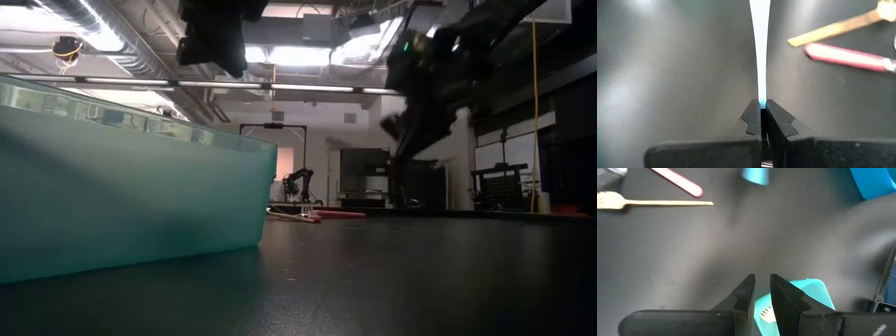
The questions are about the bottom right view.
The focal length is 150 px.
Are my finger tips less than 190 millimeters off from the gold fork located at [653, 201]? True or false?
False

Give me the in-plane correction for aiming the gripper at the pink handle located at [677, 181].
Left by 133 millimeters, then up by 84 millimeters

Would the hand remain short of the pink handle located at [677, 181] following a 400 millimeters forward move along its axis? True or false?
False

